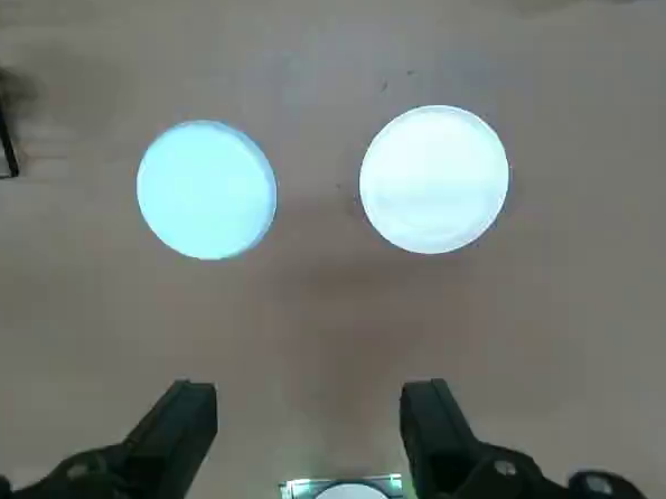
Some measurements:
How far away does point (287, 57) sit from the point where this was shot? No need to be exact.
0.52 metres
How far away does point (523, 120) sit from the point where this was shot? No need to be exact.
0.53 metres
How far away does point (588, 206) sit from the point where this was shot? No need to be exact.
0.56 metres
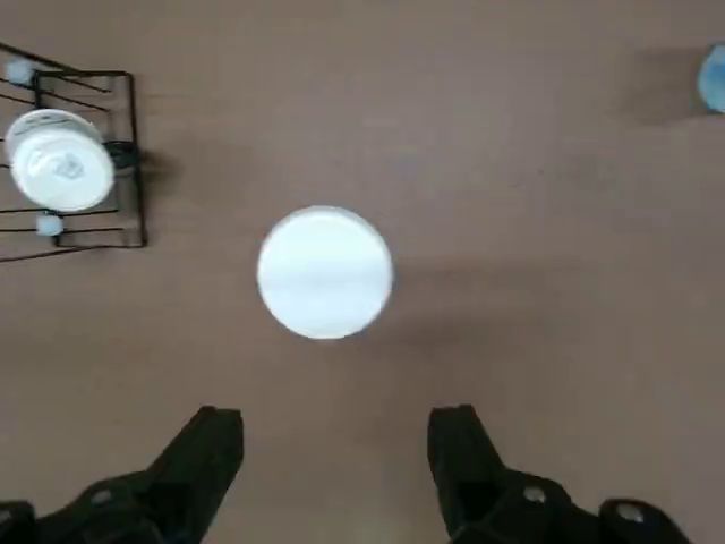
How far away does point (694, 172) sit from the point where this was shot? No need to be exact.
0.54 metres
How far away does point (31, 224) sit from the point where this was shot? No need to be exact.
0.61 metres
How far away does point (3, 368) sit from the point where this was shot? No need to be exact.
0.66 metres
